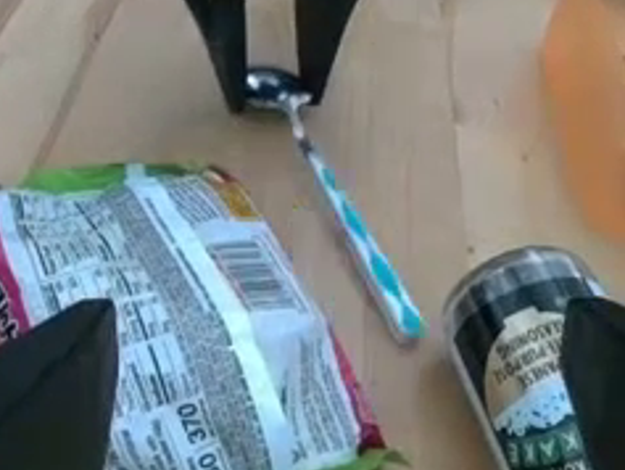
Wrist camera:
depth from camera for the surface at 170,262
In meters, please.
0.276 m

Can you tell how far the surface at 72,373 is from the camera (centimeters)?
8.7 cm

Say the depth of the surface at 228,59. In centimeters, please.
37.7 cm

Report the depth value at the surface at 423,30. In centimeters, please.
51.2 cm

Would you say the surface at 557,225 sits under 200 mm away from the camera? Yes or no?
no

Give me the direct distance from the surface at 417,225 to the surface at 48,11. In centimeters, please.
21.8 cm

